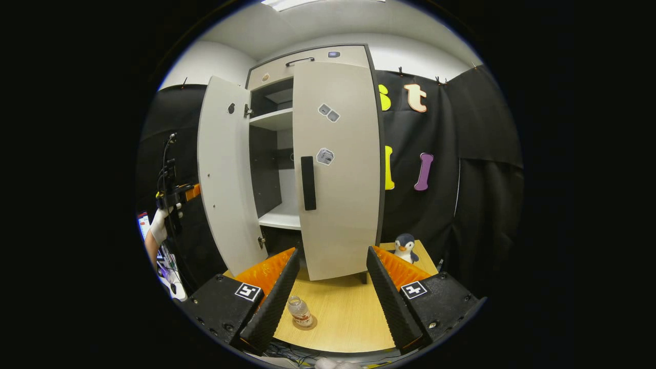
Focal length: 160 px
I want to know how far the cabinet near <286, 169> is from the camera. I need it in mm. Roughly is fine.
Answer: 853 mm
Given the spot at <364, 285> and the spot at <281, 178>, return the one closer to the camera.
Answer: The spot at <364, 285>
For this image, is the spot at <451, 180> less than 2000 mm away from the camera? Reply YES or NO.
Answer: YES
